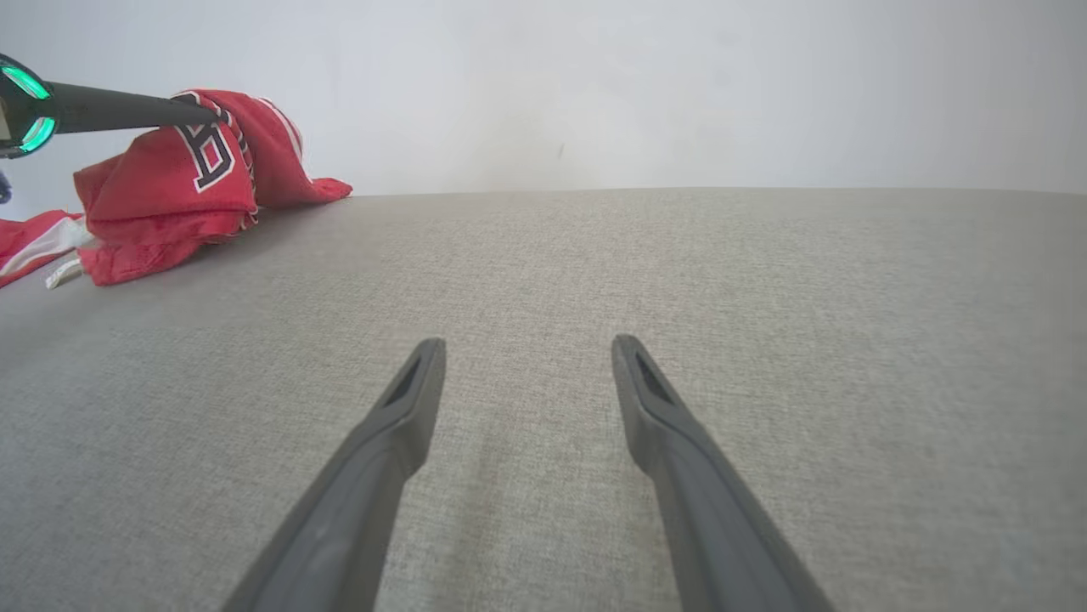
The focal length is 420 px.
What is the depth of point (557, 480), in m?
0.14
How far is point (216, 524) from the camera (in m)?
0.14
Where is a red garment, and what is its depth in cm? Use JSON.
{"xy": [171, 196], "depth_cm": 26.7}
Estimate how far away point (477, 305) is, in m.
0.21
